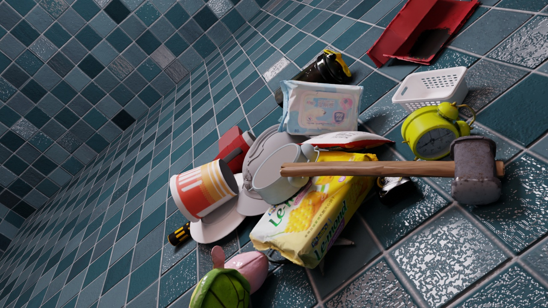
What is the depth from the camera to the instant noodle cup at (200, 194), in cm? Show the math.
Opposite edges: (176, 204), (230, 170)
Actual size parallel to the image plane ≈ 15.3 cm
Size in the image = √((230 − 176)² + (204 − 170)²) = 64 px
Focal length ≈ 390 px
Depth = focal length × actual size / size in the image = 390 × 15.3 / 64 = 93.2 cm
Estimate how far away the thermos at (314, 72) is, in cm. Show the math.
Opposite edges: (274, 94), (348, 66)
Actual size parallel to the image plane ≈ 22.2 cm
Size in the image = √((348 − 274)² + (94 − 66)²) = 79 px
Depth = focal length × actual size / size in the image = 390 × 22.2 / 79 = 109.6 cm
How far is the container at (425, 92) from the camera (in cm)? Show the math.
Opposite edges: (391, 99), (467, 85)
Actual size parallel to the image plane ≈ 14.6 cm
Size in the image = √((467 − 391)² + (99 − 85)²) = 77 px
Depth = focal length × actual size / size in the image = 390 × 14.6 / 77 = 73.9 cm
